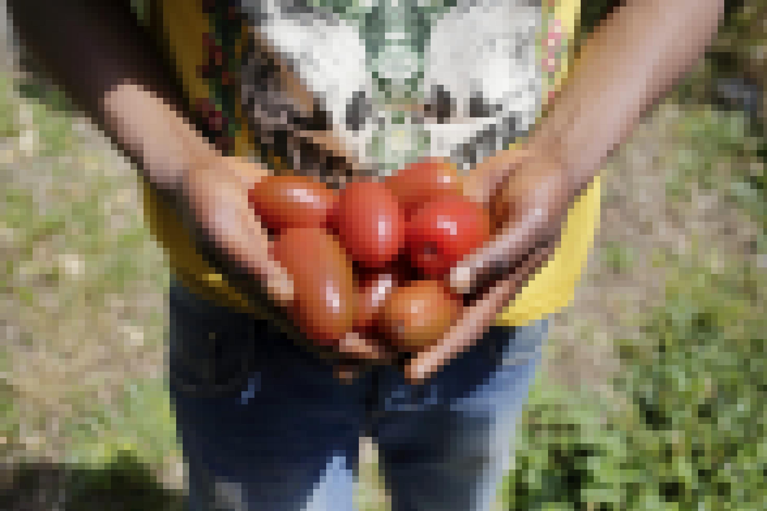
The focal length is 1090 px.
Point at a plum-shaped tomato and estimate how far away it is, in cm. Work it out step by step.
Position in the image: (318, 281)
Edge pixels: (301, 227), (337, 339)
Apparent size = sqrt((337 - 301)**2 + (339 - 227)**2) = 118 px
Real size ~ 7.5 cm
Depth = focal length * real size / apparent size = 1090 * 7.5 / 118 = 69.3 cm
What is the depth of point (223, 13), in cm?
68.2
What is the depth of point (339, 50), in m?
0.68
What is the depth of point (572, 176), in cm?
71.7
